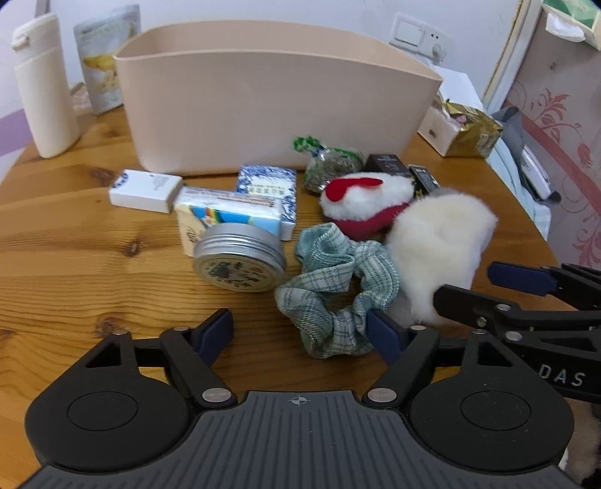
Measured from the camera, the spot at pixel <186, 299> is 0.17 m away.
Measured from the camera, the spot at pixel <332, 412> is 0.05 m away.
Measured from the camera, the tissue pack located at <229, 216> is 0.16 m away.
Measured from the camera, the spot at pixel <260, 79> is 0.16 m away.
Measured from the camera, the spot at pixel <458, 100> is 0.35 m away.
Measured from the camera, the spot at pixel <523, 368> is 0.06 m away.
